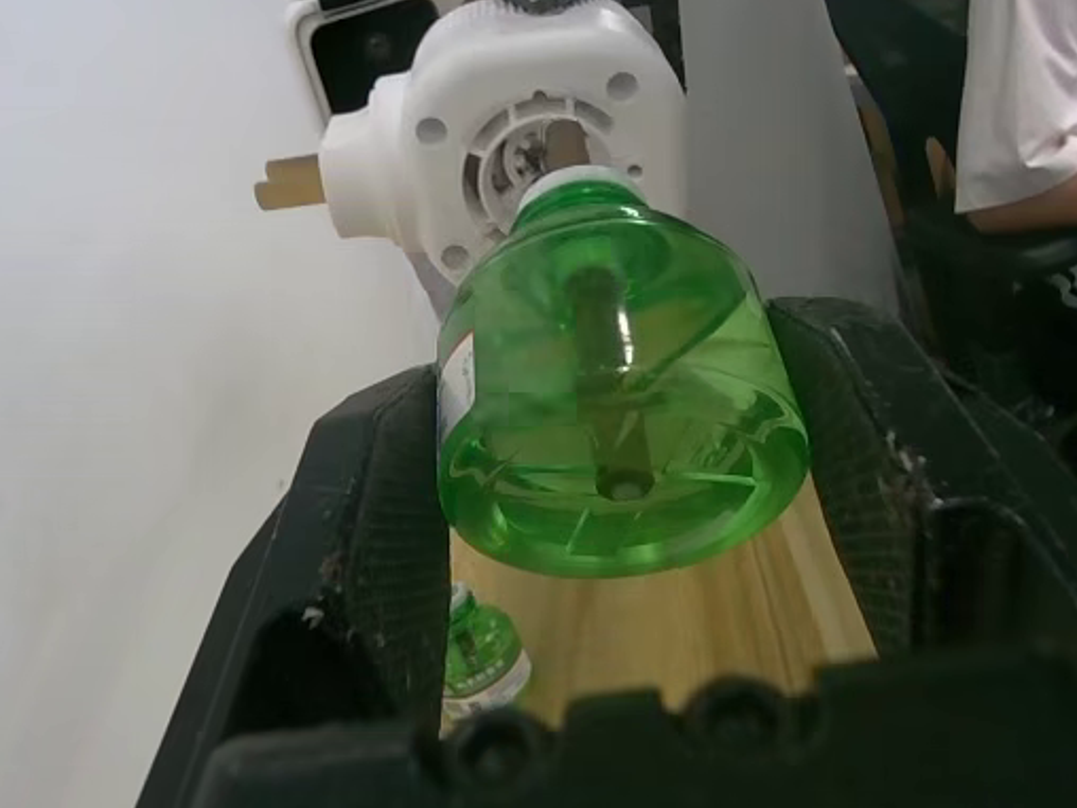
Width of the translucent green bottle at 620,420 please. No need to be exact.
0.04 m
camera to the translucent green bottle at 620,420 distance pls
A: 0.28 m B: 0.16 m C: 0.09 m D: 0.49 m
C
